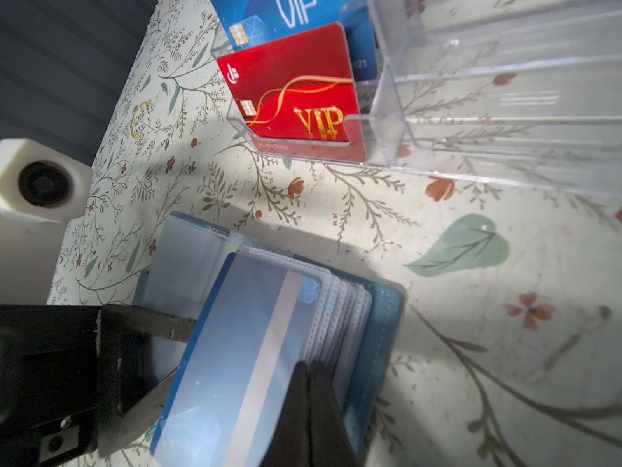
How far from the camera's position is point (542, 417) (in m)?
0.075

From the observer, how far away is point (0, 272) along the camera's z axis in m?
0.123

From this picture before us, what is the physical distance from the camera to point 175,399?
0.114m

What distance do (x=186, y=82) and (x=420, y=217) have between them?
30.1cm

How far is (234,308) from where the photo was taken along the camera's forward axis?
118mm

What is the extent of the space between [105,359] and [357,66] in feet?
0.592

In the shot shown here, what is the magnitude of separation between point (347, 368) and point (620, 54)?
137 mm

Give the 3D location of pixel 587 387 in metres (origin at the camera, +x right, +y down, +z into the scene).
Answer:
(0.075, 0.039, 0.072)

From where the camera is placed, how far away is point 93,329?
0.465ft

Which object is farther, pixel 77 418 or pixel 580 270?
pixel 77 418

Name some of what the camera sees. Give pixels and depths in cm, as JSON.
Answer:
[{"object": "blue credit card", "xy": [242, 355], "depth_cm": 10.9}]

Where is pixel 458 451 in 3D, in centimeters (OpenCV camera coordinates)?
(4.7, 6.4, 8.4)

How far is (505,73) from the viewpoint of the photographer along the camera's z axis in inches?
4.05

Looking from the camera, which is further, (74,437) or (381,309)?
(74,437)

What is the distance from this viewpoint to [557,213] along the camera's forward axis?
8.4cm

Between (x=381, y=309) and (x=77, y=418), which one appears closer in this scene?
(x=381, y=309)

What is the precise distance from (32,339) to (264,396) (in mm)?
108

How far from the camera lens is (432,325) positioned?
0.315 feet
